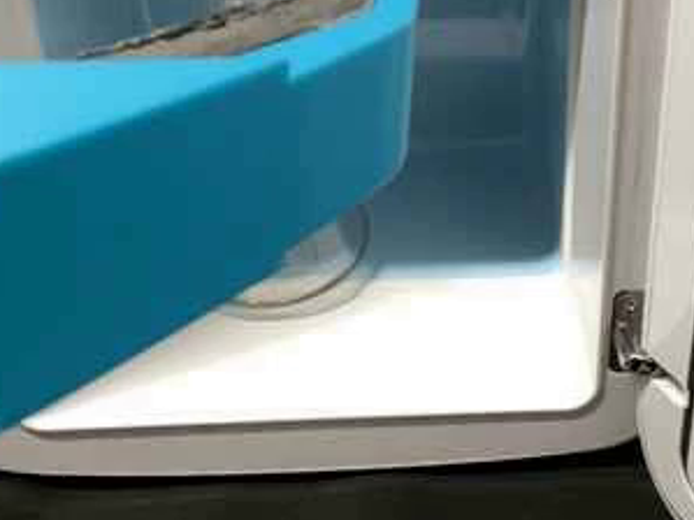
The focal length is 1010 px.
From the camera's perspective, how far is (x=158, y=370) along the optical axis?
0.401m

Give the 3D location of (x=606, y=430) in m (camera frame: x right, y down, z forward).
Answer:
(0.094, 0.062, 0.368)

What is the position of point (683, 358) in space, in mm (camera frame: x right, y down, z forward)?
(106, 32, 314)

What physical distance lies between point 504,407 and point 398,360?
0.048m

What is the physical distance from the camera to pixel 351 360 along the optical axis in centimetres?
39.7

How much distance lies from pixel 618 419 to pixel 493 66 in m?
0.212

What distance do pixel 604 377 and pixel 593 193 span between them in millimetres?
65

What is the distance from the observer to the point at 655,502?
363 mm

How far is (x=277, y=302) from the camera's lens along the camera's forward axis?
0.429 meters

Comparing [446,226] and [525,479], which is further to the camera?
[446,226]

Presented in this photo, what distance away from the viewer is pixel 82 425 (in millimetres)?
382

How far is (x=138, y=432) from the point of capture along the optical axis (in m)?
0.380

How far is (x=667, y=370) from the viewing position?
325 mm

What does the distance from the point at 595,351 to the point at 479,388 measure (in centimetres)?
4.7

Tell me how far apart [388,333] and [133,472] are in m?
0.105

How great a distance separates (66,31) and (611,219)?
0.235 metres

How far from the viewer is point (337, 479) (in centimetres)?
38.9

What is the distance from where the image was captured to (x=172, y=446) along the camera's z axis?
380 millimetres

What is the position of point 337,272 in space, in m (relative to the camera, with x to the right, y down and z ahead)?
(-0.004, 0.005, 0.445)
